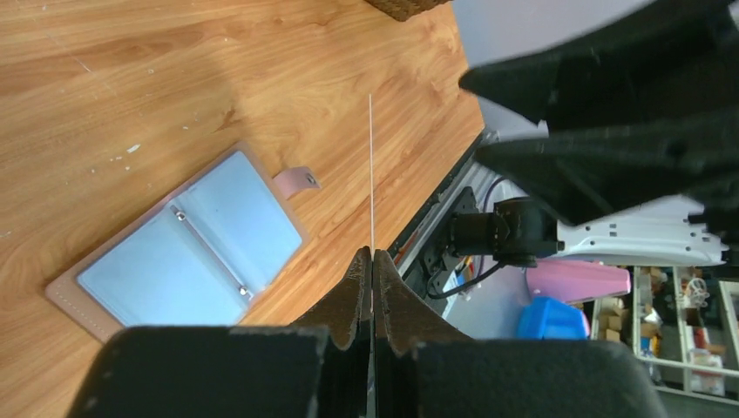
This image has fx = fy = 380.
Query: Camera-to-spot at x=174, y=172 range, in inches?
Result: ~10.0 in
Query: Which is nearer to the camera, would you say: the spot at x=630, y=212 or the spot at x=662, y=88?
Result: the spot at x=662, y=88
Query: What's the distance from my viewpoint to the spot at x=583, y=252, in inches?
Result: ~18.1 in
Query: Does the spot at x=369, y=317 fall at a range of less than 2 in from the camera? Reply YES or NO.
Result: NO
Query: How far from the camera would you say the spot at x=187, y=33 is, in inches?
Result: ~10.5 in
